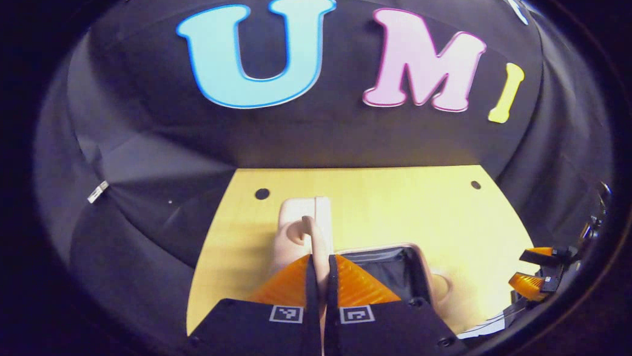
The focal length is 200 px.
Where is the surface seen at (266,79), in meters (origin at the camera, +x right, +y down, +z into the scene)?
(-0.114, -0.249, 0.376)

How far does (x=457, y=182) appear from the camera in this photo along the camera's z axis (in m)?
0.652

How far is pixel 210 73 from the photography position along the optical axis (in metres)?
0.337

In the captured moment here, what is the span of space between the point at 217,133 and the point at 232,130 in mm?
55

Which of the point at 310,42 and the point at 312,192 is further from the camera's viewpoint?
the point at 312,192

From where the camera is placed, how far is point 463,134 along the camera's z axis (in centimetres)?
51.3

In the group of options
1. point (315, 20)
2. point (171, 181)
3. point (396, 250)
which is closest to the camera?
point (315, 20)

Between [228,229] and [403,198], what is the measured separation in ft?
1.978

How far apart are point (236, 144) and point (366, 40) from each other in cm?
48.5

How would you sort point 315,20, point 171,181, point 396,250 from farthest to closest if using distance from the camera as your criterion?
point 171,181 → point 396,250 → point 315,20

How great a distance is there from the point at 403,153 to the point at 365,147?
0.143 m

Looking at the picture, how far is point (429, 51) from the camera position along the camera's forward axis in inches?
11.71

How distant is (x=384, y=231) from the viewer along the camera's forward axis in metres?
0.547

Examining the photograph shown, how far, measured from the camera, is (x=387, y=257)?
0.421 meters

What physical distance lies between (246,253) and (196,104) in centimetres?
49.4

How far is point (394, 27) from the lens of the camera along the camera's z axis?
0.867 feet

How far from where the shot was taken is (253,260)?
0.492m

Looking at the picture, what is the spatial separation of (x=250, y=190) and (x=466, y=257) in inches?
31.35

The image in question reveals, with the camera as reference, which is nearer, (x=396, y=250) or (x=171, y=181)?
(x=396, y=250)

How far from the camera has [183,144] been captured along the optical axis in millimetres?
530

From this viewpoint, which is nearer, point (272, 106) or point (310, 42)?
point (310, 42)

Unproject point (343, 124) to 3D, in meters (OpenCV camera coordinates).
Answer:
(0.075, -0.164, 0.505)

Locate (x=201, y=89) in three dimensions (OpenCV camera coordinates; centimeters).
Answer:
(-28.8, -24.1, 37.2)
